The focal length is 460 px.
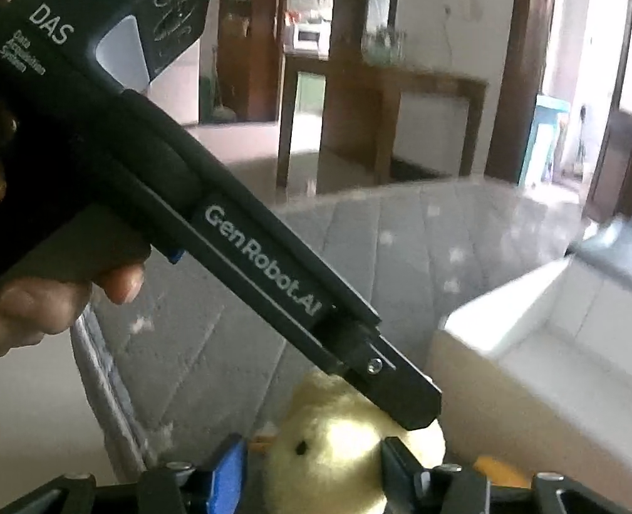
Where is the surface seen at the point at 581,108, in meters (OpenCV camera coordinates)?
(2.430, -1.464, 3.691)

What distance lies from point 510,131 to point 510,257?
7.322 feet

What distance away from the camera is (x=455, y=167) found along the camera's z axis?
2.642m

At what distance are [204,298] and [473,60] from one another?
2.517m

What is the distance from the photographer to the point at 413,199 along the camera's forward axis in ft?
1.911

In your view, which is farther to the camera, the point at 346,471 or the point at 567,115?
the point at 567,115

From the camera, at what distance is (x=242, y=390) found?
0.830ft

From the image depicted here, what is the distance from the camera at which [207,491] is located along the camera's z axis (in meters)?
0.086

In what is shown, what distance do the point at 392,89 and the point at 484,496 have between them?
2.121 m

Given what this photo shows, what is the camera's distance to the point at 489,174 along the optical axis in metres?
2.532

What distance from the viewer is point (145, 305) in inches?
12.63

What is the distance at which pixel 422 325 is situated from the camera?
327 mm

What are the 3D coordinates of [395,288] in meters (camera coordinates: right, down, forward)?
(0.064, 0.025, 0.372)

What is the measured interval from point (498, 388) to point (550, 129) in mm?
3540

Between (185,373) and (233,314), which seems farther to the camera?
(233,314)

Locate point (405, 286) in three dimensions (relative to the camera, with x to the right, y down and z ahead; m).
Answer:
(0.073, 0.023, 0.376)

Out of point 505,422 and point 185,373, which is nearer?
point 505,422

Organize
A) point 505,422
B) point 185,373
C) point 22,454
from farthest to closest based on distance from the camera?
point 22,454, point 185,373, point 505,422

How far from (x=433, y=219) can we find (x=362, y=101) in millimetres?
2742

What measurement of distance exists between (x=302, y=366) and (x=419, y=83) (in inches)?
82.80

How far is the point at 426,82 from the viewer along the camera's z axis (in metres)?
2.131

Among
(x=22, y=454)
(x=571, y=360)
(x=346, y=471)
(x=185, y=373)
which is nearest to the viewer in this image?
(x=346, y=471)

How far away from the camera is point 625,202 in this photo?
6.091 ft
